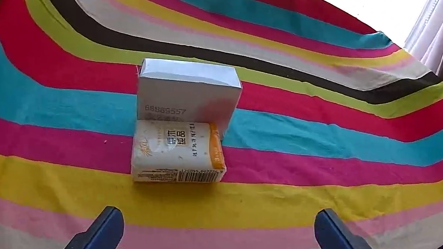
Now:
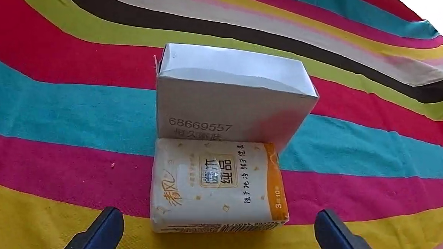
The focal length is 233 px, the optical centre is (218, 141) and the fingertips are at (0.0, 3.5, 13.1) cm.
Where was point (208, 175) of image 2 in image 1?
[169, 139]
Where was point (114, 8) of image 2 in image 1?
[103, 33]
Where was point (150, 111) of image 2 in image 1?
[130, 108]
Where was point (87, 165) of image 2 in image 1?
[83, 142]
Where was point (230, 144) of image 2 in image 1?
[184, 123]
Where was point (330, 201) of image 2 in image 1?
[266, 169]
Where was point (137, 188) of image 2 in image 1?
[121, 155]
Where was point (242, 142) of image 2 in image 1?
[193, 122]
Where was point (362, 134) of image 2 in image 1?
[301, 125]
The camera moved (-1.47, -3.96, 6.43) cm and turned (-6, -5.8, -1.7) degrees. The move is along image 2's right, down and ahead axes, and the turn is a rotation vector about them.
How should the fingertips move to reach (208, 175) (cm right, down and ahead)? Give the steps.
Same point in image 1: (169, 139)
Lens distortion: small
Corrected for the turn = (169, 139) rotated by (6, 5.8, 1.7) degrees = (193, 114)
Parallax in y = 114 - 175 = -61 px
Pixels from centre = 114 - 141 = -27 px
Depth = (focal length × move down - pixels from centre × move ahead) / parallax = (233 × (-3.96) - (-27) × 6.43) / (-61) = (-922.68 - (-173.61)) / (-61) = -749.07 / (-61) = 12.3 cm
Right of the camera = (x - centre x) × depth / focal length = (208 - 218) × 12.3 / 233 = -0.5 cm
Down from the camera = (y - centre y) × depth / focal length = (175 - 141) × 12.3 / 233 = 1.8 cm
From the fingertips = (right, down, depth) - fingertips = (-0.5, 1.8, 12.3) - (0.0, 3.5, 13.1) = (-0.5, -1.7, -0.8) cm
Is that point where the fingertips would close? no
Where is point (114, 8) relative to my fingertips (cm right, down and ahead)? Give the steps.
Same point in image 1: (103, 33)
Lens distortion: too large to triangulate
Estimated depth ≈ 23.8 cm
Right of the camera ≈ -13.1 cm
Down from the camera ≈ -16.9 cm
From the fingertips = (right, down, depth) - fingertips = (-13.1, -16.9, 23.8) - (0.0, 3.5, 13.1) = (-13.1, -20.4, 10.7) cm
Is that point where the fingertips would close? no
